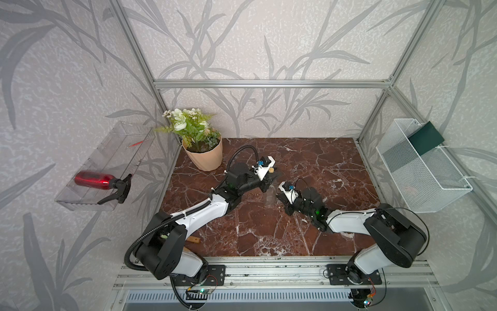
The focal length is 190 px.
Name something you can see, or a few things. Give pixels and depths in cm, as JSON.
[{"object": "white wire mesh basket", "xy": [433, 183], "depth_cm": 61.0}, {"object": "aluminium base rail", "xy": [232, 273], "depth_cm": 76.6}, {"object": "potted plant in beige pot", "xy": [203, 145], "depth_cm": 103.7}, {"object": "red spray bottle", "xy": [95, 179], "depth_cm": 55.8}, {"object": "dark green card", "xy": [426, 137], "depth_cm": 74.3}]
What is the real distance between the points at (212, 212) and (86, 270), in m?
0.486
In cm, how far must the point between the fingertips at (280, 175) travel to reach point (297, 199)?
12.2
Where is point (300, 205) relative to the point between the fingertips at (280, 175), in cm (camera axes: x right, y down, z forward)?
7.8, 11.9, -1.9
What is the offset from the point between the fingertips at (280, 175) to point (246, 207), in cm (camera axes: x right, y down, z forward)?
-15.0, 17.5, 16.3
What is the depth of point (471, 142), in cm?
61.9
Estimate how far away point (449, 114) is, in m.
0.692
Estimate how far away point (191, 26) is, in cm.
78.7
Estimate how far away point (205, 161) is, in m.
0.974
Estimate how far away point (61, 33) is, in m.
0.543
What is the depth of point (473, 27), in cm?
61.6
